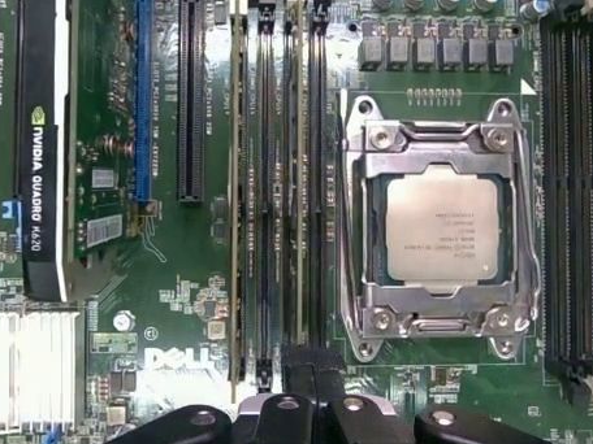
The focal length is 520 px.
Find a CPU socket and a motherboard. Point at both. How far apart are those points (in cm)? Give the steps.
CPU socket: pixel (437, 256), depth ≈ 19.5 cm
Motherboard: pixel (208, 116), depth ≈ 20.1 cm
Gap across the image ≈ 10.3 cm
Depth gap = 20.1 - 19.5 = 0.6 cm
Distance = √(gap across the image² + depth gap²) = √(10.3² + 0.6²) = 10.3 cm
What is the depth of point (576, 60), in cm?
20.3
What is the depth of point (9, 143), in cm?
19.8
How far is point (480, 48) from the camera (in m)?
0.199
